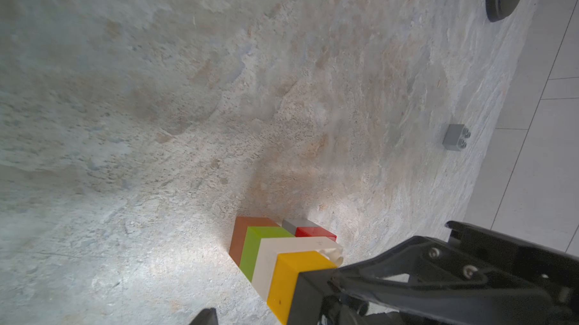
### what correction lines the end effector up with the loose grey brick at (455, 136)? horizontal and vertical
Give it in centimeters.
27.1 centimeters right and 1.5 centimeters up

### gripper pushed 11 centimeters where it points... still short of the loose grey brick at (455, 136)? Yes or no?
yes

